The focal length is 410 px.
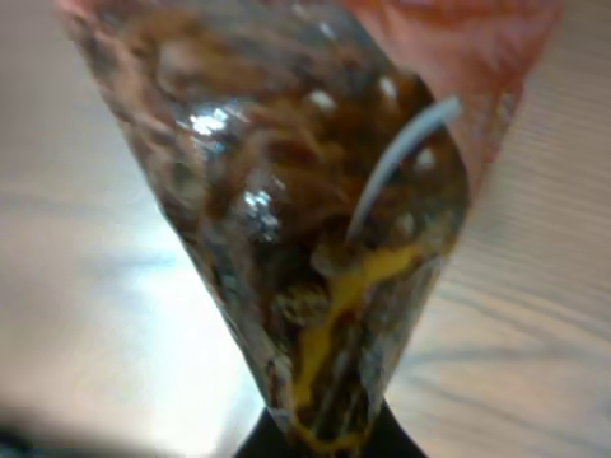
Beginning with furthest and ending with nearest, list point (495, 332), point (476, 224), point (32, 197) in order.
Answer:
1. point (32, 197)
2. point (495, 332)
3. point (476, 224)

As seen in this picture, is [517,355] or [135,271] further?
[135,271]

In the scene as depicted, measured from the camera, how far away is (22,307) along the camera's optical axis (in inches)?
12.43

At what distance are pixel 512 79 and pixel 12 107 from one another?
271 millimetres

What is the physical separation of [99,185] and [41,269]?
3.65 inches

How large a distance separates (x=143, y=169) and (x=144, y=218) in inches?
1.35

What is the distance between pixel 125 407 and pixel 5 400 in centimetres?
12.6

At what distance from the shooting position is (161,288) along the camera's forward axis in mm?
278

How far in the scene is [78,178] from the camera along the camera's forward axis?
25.4cm

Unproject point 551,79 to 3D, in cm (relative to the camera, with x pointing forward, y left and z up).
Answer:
(18.0, -11.0, 6.7)

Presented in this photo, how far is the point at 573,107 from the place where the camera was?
182 millimetres

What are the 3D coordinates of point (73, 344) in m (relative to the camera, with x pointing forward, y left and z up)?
(0.322, 0.180, -0.089)

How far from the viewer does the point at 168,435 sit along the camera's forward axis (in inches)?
13.75

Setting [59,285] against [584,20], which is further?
[59,285]

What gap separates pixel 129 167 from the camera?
0.243 metres

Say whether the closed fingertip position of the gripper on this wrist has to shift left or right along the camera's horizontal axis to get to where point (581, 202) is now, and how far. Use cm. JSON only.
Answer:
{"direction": "right", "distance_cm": 13.4}

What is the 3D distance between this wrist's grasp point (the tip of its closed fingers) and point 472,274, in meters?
0.161

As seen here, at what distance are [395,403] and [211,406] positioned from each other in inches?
5.53

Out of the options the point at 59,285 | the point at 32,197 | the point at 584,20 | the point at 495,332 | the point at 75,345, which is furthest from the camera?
the point at 75,345

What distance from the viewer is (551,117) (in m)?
0.186

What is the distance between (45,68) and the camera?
227 mm

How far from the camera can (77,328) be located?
31.4 centimetres

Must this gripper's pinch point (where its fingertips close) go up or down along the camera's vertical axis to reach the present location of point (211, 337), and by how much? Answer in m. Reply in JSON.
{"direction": "down", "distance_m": 0.041}

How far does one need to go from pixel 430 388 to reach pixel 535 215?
13.2 cm

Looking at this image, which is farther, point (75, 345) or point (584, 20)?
point (75, 345)

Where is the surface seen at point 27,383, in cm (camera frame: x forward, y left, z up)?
(35.7, 23.9, -13.3)

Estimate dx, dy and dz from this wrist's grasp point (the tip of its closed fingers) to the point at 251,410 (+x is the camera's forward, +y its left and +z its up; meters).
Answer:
(0.218, 0.043, -0.103)
